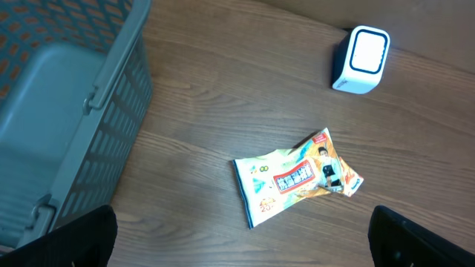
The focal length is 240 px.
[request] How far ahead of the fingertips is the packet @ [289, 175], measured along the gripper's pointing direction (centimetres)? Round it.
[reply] About 32 centimetres along the axis.
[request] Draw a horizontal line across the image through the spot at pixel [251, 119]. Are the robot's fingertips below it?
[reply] Yes.
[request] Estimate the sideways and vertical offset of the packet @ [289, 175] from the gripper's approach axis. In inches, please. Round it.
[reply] You'd move 4 inches right and 8 inches down.
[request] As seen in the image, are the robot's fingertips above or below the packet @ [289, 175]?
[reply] The robot's fingertips appear below the packet @ [289, 175] in the image.
